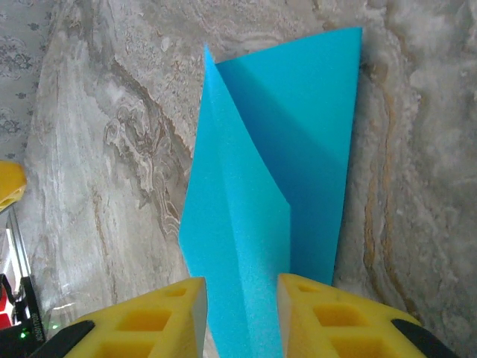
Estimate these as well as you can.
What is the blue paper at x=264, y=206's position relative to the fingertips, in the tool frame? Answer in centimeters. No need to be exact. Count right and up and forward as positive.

+1, +1, +4

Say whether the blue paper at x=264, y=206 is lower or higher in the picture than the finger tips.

higher

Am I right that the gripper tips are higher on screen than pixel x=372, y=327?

yes

